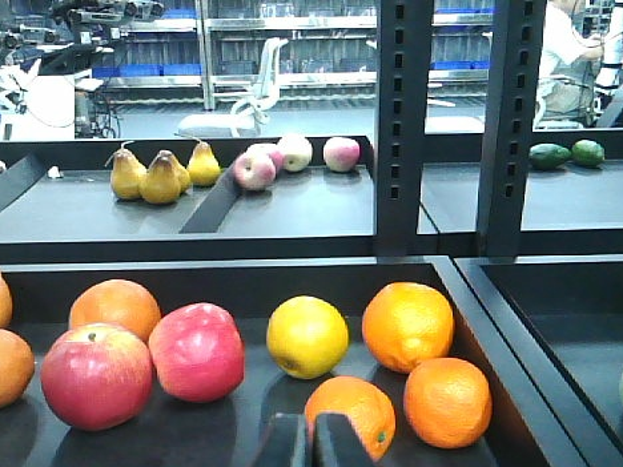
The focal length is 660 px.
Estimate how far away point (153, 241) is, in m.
0.889
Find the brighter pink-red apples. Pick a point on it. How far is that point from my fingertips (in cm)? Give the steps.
Where the fingertips would meet: at (313, 462), depth ≈ 12.0 cm
Brighter pink-red apples: at (96, 375), depth ≈ 56.2 cm
Ahead = object depth - fingertip depth = 56.2 - 12.0 = 44.2 cm
Right of the fingertips ≈ -18.3 cm
Down from the fingertips ≈ 3.6 cm
Straight-line distance = √(ahead² + right² + down²) = √(44.2² + (-18.3)² + 3.6²) = 48.0 cm
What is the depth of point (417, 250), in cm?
83.6
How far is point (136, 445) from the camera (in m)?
0.578
